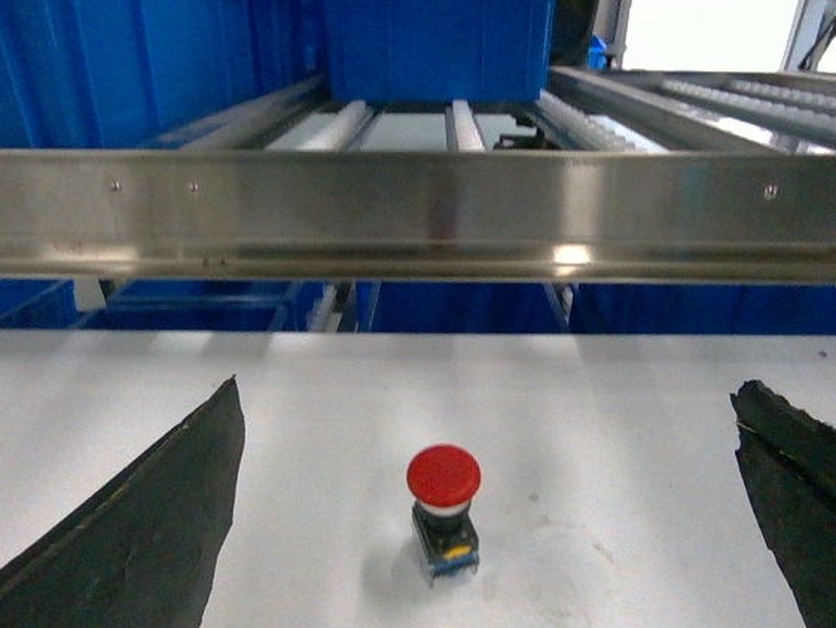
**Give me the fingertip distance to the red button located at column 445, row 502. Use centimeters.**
21.3

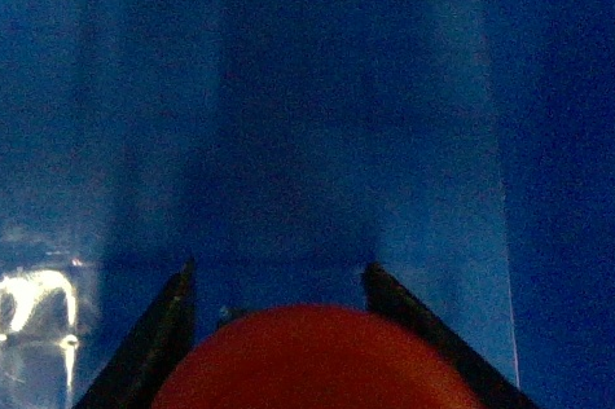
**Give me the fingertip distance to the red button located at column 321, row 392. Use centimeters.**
4.1

